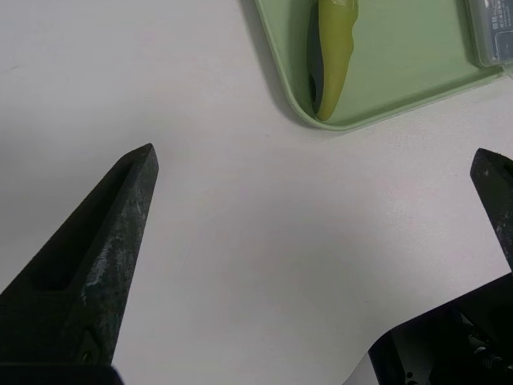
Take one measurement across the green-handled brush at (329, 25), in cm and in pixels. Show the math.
Actual span ≈ 2.5 cm
Edge pixels: (310, 23), (351, 29)
Span in the image = √((351 - 310)² + (29 - 23)²) = 41 px
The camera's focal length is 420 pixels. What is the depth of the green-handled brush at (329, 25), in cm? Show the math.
Distance from the camera = focal length × actual span / span in the image = 420 × 2.5 / 41 = 25.6 cm
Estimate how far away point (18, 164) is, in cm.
24.1
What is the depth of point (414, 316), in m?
0.300
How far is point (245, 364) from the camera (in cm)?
27.4
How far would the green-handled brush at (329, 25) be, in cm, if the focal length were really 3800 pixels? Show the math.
Distance from the camera = focal length × actual span / span in the image = 3800 × 2.5 / 41 = 231.7 cm
